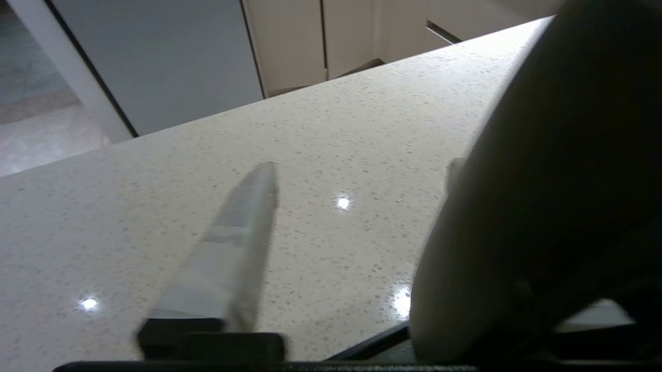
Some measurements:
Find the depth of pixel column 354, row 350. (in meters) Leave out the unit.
0.219
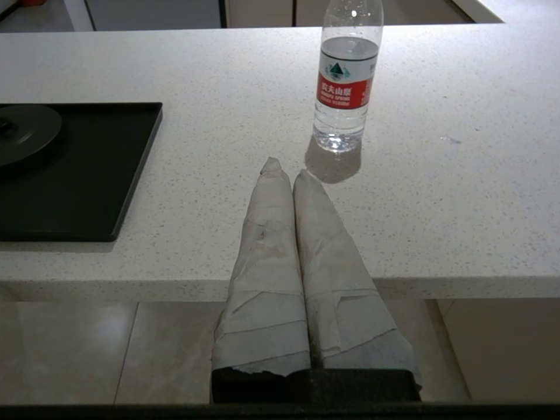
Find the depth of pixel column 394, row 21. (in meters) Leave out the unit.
1.487
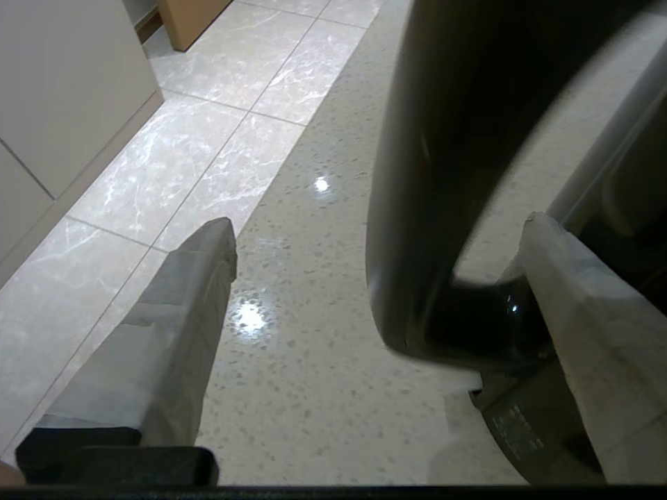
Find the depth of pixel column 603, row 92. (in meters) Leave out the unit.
0.335
